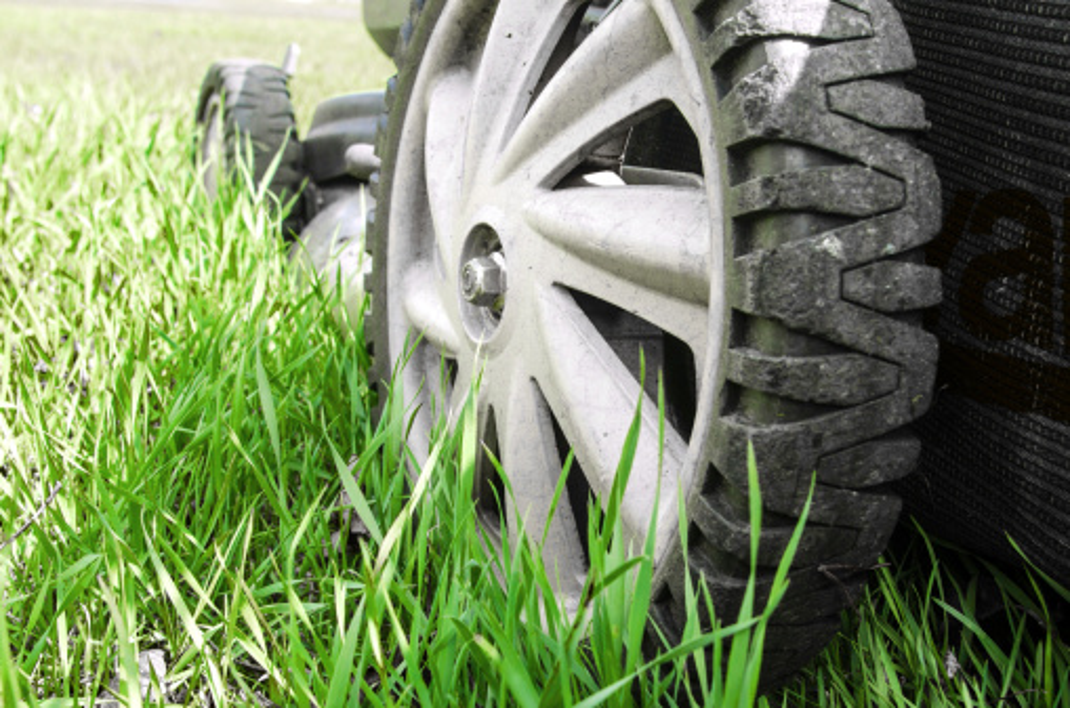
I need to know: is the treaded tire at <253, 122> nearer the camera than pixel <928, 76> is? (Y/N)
N.
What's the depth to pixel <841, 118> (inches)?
29.5 in.
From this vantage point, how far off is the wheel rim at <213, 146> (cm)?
147.1 cm.
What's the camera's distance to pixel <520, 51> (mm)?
932 mm.
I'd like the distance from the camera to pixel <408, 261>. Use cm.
103.0 cm.
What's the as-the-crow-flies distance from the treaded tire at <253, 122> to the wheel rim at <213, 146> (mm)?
50 mm.
